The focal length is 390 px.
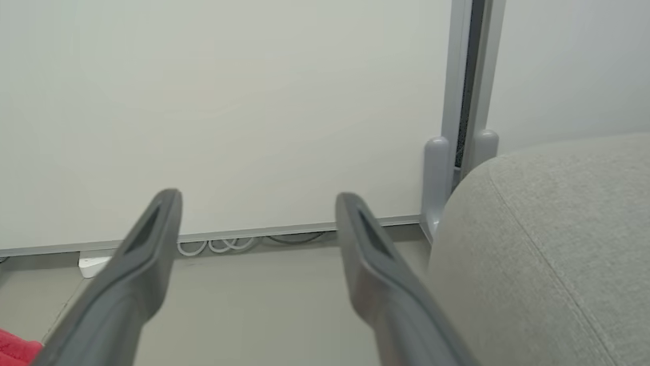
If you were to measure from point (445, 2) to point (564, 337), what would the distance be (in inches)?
19.07

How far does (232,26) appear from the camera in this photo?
0.574m

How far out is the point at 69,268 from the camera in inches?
31.88

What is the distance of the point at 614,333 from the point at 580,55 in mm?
544

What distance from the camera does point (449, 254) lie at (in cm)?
44.0

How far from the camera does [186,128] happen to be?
650 millimetres

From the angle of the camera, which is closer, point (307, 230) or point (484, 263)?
point (484, 263)

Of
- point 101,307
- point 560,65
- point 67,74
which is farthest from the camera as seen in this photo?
point 560,65

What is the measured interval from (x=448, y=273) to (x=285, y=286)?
1.275 ft

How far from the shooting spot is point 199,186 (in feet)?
2.339

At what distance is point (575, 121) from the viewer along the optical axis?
0.718 metres

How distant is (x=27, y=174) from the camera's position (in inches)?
26.16

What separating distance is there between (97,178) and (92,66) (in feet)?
0.715

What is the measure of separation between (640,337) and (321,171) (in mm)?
525

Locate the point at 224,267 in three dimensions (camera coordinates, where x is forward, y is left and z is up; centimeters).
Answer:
(80.2, 21.2, -17.7)

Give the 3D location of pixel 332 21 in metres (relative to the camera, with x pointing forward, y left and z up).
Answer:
(0.588, -0.011, 0.241)

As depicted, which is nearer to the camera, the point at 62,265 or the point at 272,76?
the point at 272,76

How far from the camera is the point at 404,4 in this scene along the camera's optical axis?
58.7 cm

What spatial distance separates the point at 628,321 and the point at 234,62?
21.56 inches

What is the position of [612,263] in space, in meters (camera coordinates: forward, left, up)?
(0.286, -0.190, -0.053)

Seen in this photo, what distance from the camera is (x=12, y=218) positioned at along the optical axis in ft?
2.338

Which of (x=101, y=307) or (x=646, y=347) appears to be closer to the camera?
(x=101, y=307)

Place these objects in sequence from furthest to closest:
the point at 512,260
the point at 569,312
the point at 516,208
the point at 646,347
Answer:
1. the point at 516,208
2. the point at 512,260
3. the point at 569,312
4. the point at 646,347
